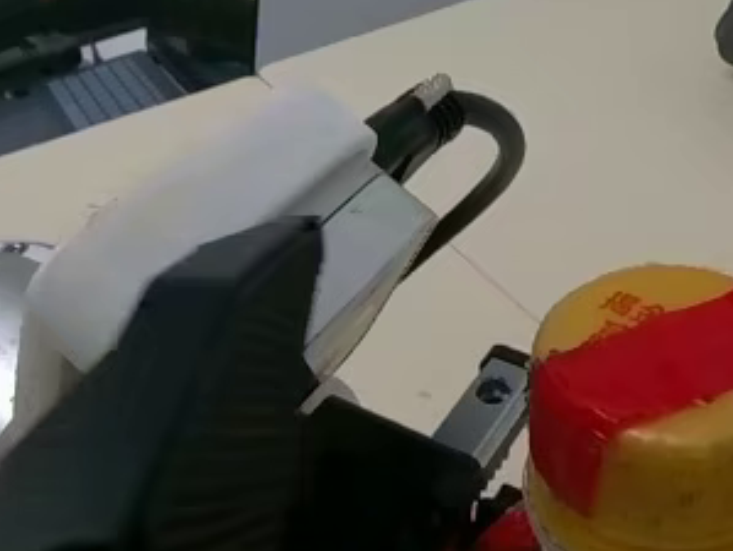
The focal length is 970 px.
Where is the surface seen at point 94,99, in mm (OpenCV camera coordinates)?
(-252, -167, 937)

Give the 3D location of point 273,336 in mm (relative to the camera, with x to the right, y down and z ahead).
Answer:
(-7, 5, 84)

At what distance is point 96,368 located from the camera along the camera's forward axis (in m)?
0.07

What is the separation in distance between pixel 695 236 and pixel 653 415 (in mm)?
400

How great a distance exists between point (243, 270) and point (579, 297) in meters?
0.03

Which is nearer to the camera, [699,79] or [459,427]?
[459,427]

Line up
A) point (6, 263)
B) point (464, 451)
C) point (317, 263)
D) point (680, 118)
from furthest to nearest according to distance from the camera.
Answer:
point (680, 118) → point (6, 263) → point (464, 451) → point (317, 263)

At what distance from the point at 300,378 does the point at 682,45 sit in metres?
0.59

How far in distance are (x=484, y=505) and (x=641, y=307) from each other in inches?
2.61

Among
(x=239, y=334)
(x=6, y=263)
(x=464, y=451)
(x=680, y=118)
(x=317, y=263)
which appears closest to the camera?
(x=239, y=334)

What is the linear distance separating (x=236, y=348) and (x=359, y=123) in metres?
0.05

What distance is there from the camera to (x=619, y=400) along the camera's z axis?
0.271 ft

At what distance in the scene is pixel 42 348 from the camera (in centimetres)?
10.9

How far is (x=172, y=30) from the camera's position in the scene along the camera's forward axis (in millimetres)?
948

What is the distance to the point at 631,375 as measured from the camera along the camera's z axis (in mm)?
85

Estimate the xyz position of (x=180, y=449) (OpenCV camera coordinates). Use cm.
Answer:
(-1.2, 1.1, 6.6)

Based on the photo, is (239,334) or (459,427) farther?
(459,427)

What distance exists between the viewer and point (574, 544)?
0.09 meters

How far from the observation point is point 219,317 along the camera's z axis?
76mm

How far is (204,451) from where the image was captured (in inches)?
2.76

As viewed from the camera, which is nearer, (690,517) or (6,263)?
(690,517)

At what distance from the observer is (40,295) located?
4.22 inches
